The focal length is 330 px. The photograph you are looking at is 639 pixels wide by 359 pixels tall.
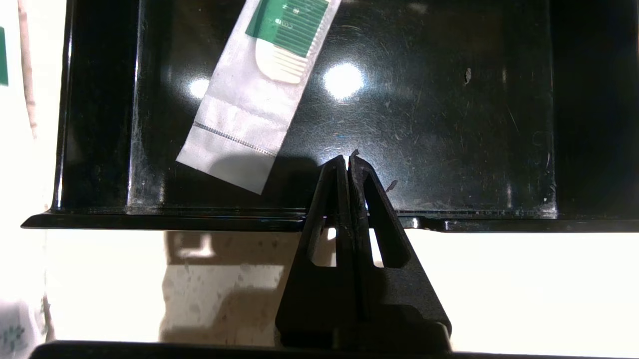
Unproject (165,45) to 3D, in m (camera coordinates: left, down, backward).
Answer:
(0.071, -0.064, -0.147)

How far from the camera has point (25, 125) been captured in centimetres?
14.3

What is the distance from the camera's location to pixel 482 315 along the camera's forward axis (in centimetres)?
14.8

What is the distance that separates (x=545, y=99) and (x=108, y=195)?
0.652ft

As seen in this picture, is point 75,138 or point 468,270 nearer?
point 75,138

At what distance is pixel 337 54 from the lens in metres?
0.148

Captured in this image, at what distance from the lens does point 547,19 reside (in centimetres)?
15.1

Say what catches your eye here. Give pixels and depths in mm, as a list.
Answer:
- open black box [449, 125]: 148 mm
- comb packet [249, 94]: 146 mm

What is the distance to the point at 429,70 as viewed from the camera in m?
0.150

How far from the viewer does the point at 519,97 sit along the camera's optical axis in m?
0.150

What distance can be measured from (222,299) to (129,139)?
8.2cm

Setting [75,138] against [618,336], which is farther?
[618,336]

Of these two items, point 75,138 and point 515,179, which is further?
point 515,179

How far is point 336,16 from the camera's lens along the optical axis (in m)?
0.149

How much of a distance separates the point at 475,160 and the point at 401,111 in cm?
4.1

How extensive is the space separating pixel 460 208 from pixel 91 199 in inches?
6.07

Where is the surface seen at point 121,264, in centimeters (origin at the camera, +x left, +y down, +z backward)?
(8.7, 3.5, -14.1)

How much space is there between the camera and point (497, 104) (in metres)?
0.150
